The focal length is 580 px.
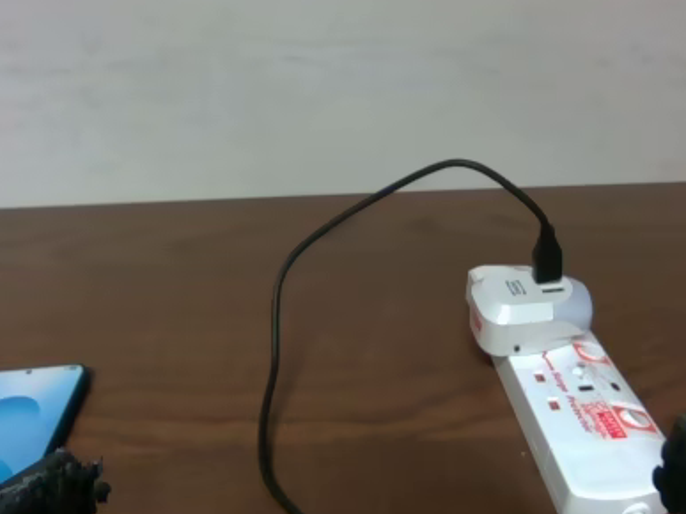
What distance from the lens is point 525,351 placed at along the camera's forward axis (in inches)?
13.47

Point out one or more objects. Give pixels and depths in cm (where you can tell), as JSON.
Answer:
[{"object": "socket", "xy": [591, 429], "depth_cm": 28.6}, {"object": "cable", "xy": [268, 406]}, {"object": "adapter", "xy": [522, 307], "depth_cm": 33.8}]

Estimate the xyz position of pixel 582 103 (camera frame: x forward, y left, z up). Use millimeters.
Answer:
(586, -245, 156)

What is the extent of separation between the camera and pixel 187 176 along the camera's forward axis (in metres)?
0.611

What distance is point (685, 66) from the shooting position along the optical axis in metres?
0.570

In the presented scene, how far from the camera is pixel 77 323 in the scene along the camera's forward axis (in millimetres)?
419

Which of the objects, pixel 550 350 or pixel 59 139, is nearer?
pixel 550 350

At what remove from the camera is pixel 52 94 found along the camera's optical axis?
0.567m

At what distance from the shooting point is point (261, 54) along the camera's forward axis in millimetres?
557

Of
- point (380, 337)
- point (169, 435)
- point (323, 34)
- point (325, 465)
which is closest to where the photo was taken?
point (325, 465)

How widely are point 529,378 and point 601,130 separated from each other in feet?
1.241

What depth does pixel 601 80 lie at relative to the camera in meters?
0.575

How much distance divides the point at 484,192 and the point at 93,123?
41.0cm

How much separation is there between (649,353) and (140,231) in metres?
0.441

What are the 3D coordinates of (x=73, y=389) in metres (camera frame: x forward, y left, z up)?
(0.351, 0.165, -0.081)

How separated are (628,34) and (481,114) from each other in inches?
6.13

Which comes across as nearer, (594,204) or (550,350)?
(550,350)

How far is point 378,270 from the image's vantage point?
0.481 metres
